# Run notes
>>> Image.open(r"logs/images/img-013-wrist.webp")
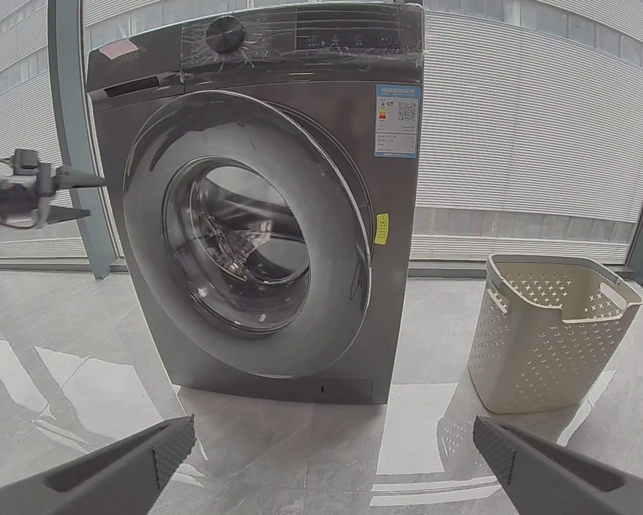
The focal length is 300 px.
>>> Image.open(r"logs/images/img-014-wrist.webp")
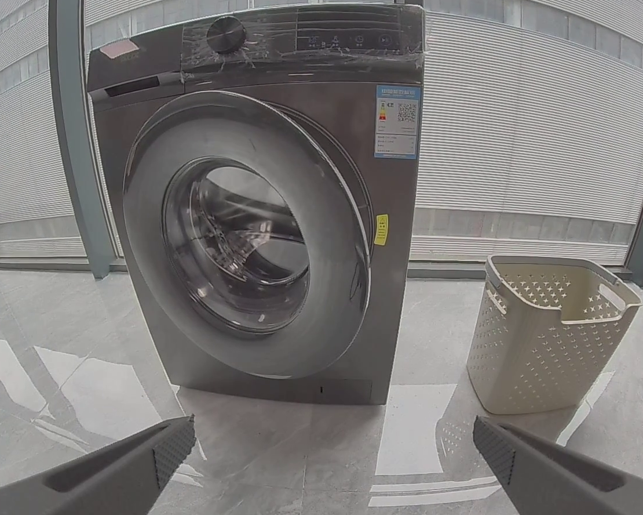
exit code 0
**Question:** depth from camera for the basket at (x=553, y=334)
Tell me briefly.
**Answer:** About 0.522 m.

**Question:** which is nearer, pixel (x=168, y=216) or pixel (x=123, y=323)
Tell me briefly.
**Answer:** Pixel (x=168, y=216), I think.

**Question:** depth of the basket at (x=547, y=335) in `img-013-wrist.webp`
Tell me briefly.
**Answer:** Roughly 0.524 m from the viewpoint.

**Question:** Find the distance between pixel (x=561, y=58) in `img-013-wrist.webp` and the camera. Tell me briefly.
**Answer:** Estimated at 0.877 m.

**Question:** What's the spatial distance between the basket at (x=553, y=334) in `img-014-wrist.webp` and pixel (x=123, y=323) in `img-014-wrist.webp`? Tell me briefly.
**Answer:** Around 1.363 m.

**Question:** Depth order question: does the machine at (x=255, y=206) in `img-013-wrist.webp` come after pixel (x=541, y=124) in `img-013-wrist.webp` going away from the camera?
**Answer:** No

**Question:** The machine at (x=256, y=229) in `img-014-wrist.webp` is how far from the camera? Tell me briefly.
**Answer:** Approximately 0.555 m.

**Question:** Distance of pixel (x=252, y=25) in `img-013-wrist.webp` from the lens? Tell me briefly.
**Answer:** Its depth is about 0.380 m.

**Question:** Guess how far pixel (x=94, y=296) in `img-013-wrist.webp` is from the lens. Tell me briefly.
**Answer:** 1.216 m from the camera.

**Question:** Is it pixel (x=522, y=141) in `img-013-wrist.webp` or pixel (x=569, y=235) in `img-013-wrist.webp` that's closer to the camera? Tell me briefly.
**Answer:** pixel (x=522, y=141) in `img-013-wrist.webp`

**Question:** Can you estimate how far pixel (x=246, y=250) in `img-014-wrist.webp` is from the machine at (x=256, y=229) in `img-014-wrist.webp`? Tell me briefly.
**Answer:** My estimate is 0.055 m.

